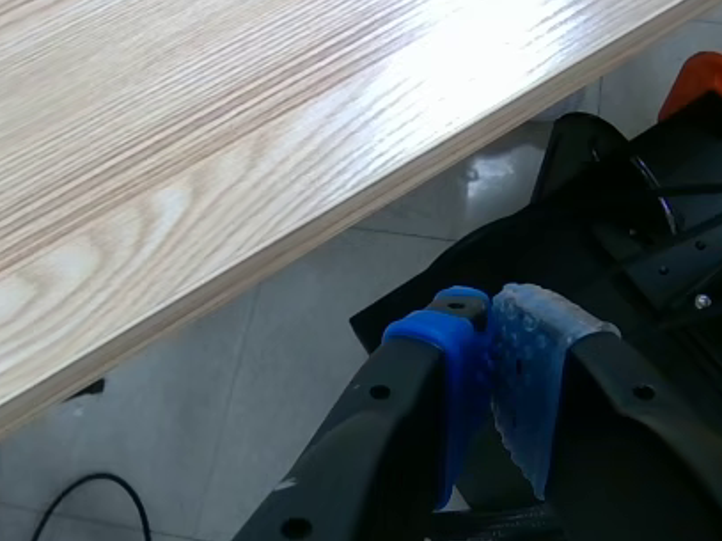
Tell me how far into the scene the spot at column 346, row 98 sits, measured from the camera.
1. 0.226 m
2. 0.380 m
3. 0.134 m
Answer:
1. 0.226 m
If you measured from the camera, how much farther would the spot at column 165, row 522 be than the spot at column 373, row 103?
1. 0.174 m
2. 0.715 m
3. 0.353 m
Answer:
2. 0.715 m
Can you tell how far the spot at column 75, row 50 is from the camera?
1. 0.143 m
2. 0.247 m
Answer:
2. 0.247 m
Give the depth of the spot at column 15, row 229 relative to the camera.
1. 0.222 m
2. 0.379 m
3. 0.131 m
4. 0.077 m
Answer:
1. 0.222 m
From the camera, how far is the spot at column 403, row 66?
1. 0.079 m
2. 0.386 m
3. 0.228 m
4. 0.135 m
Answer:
3. 0.228 m
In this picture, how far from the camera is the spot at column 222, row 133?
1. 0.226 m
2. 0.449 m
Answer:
1. 0.226 m
